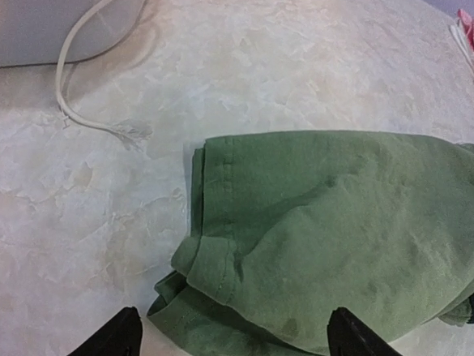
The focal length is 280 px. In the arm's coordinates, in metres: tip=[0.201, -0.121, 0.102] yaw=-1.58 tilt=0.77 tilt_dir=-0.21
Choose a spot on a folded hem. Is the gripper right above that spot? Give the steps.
Folded hem: pixel (219, 276)
Going straight down, the gripper lands at: (209, 302)
Offset right in the image ≈ 0.001 m
Offset up in the image ≈ 0.018 m
Image right, in the arm's axes = (cos(yaw), sin(yaw)) = (cos(-1.58), sin(-1.58)) = (-0.009, -1.000)
Image up, in the arm's axes = (-sin(yaw), cos(yaw)) = (1.000, -0.009)
Move = offset right × image right + offset up × image up = 0.001 × (-0.009, -1.000) + 0.018 × (1.000, -0.009) = (0.018, -0.001) m
Target = tip + move = (0.201, -0.121) + (0.018, -0.001) = (0.219, -0.122) m
Length of the move = √(0.018² + (-0.001)²) = 0.018 m
Lined up (within 0.02 m)? 0.018 < 0.02, so yes
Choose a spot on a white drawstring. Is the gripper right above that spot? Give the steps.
White drawstring: pixel (75, 117)
Going straight down, the gripper lands at: (209, 302)
Offset right in the image ≈ -0.120 m
Offset up in the image ≈ 0.138 m
Image right, in the arm's axes = (cos(yaw), sin(yaw)) = (cos(-1.58), sin(-1.58)) = (-0.009, -1.000)
Image up, in the arm's axes = (-sin(yaw), cos(yaw)) = (1.000, -0.009)
Move = offset right × image right + offset up × image up = -0.120 × (-0.009, -1.000) + 0.138 × (1.000, -0.009) = (0.139, 0.119) m
Target = tip + move = (0.201, -0.121) + (0.139, 0.119) = (0.340, -0.002) m
Length of the move = √(0.139² + 0.119²) = 0.183 m
Lined up (within 0.02 m)? 0.183 ≥ 0.02, so no
